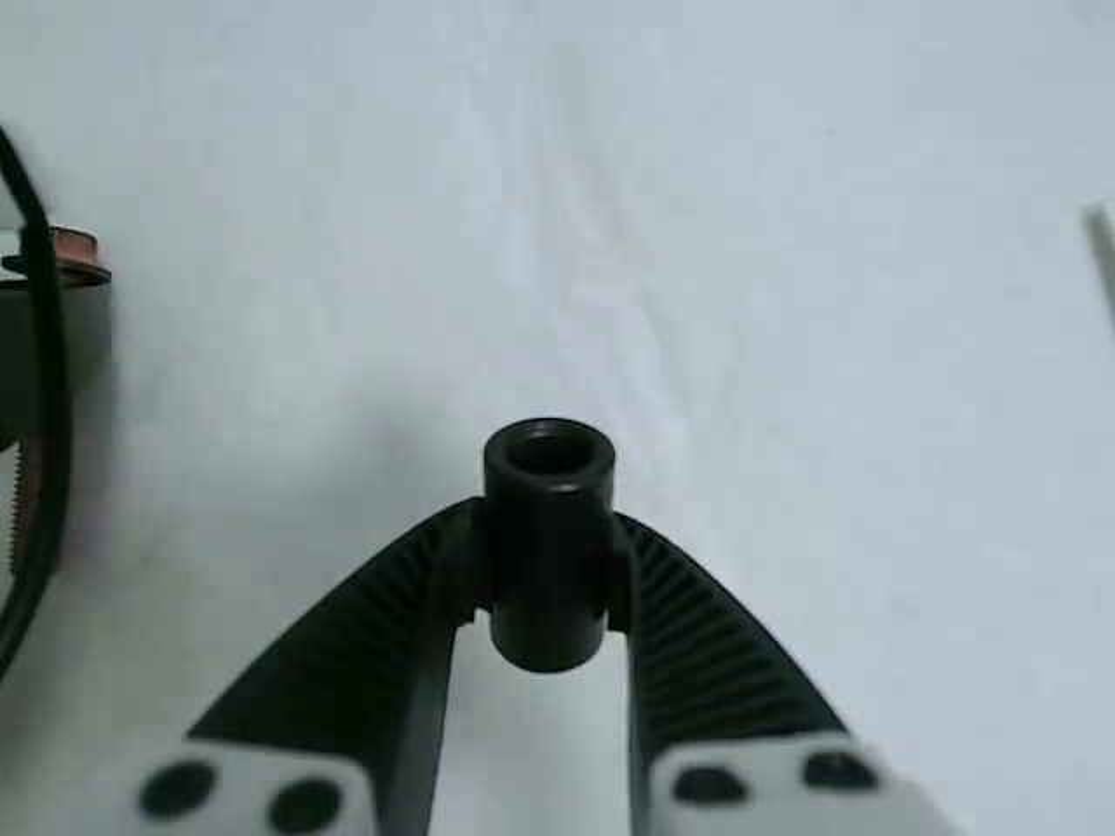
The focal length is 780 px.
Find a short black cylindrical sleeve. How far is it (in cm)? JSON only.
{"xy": [549, 525], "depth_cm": 11.4}
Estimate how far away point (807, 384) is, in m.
0.171
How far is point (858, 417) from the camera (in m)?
0.170
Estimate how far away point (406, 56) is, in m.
0.183
